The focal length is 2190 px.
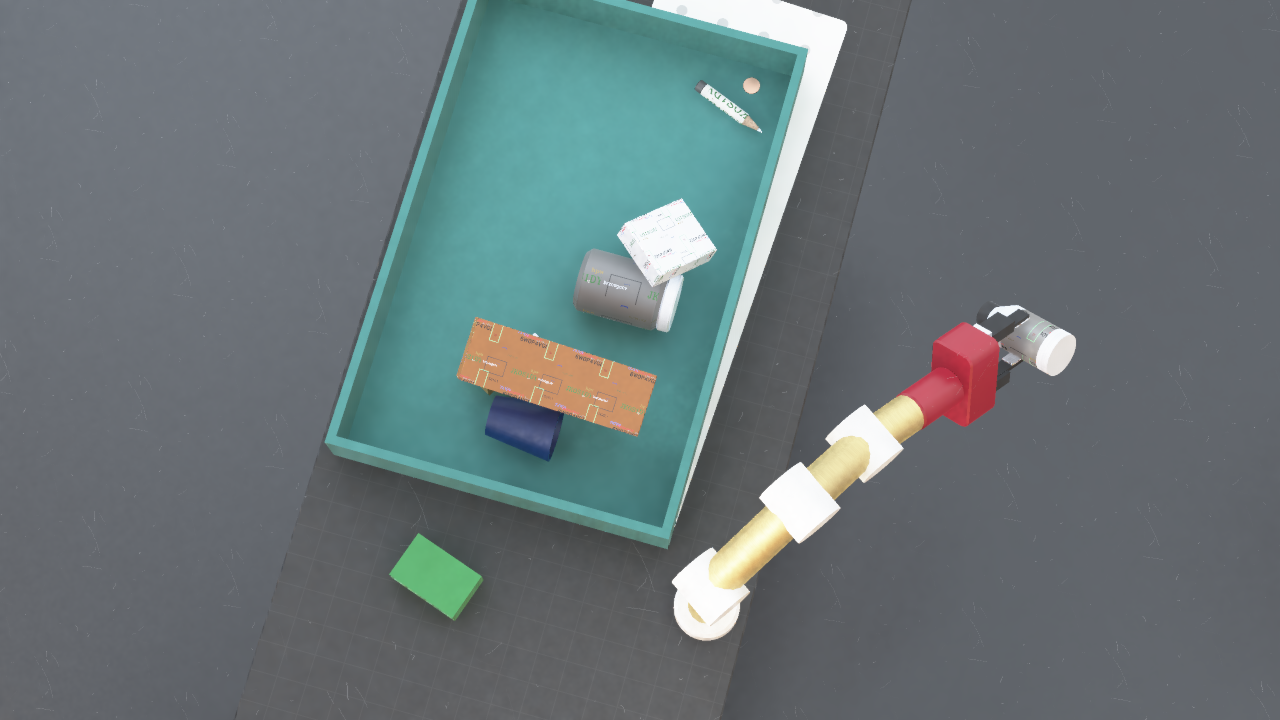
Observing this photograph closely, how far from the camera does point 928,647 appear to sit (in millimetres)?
3111

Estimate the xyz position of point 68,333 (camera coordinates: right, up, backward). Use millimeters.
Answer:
(-839, 39, -3221)

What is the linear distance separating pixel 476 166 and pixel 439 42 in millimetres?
771

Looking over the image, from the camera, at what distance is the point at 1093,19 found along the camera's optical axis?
3328 mm

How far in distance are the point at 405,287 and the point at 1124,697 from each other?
122.9cm

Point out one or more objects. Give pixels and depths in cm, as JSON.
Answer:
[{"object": "cup", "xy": [524, 426], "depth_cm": 246.8}, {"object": "box", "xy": [556, 376], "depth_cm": 240.1}]

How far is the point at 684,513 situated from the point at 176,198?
3.736ft

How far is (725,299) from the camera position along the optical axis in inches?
100.96

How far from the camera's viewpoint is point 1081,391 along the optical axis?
3196 millimetres

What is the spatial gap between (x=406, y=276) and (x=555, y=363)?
0.270 m

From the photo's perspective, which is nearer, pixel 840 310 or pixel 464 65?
pixel 464 65

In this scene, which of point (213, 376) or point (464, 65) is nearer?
point (464, 65)

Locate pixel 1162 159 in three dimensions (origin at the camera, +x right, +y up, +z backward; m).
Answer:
(0.781, 0.300, -3.276)

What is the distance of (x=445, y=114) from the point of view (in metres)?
2.575

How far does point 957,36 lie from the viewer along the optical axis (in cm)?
332.2

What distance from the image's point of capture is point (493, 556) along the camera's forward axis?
250.0 centimetres

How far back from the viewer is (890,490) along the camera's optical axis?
3163 mm
